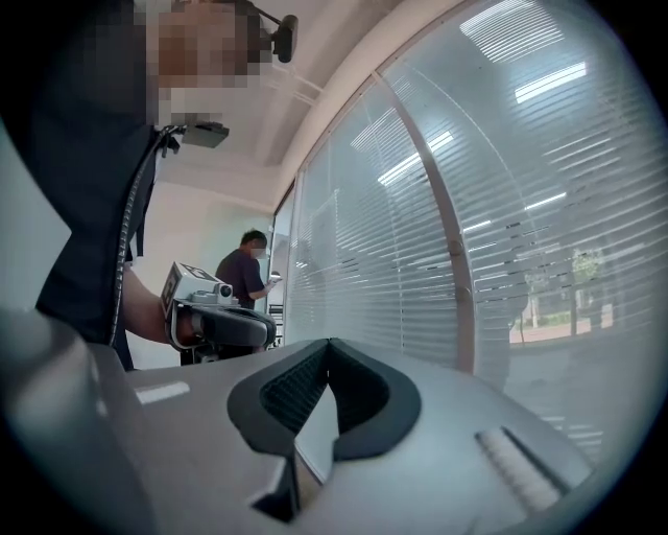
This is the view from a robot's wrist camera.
> I want to know how far point (329, 126) is from point (412, 178). Report lengths in cm. Reply in plain English.
104.7 cm
> Measure how far point (478, 279) and point (217, 180) are from each other. Report lengths in cm. Reply in plain English.
Looks like 302.7 cm.
> What's the depth of point (426, 169) in this frame? Report lengths in cm. Reply in plain English.
It's roughly 35.8 cm from the lens.
> In terms of distance to the camera, which is greater: point (478, 279) or point (329, 126)? Reply in plain English.
Point (329, 126) sits farther back.
> Next: depth of point (337, 309) minus depth of point (412, 178). Report lengths in cm. Reply in plain English.
by 24.4 cm
> is point (217, 180) closer than 500 cm to the camera
Write 1 for yes and 0 for no.
1
> How far does the camera sit from point (348, 273)? Report lengths in cm. Reply in plain English.
About 63.6 cm from the camera.
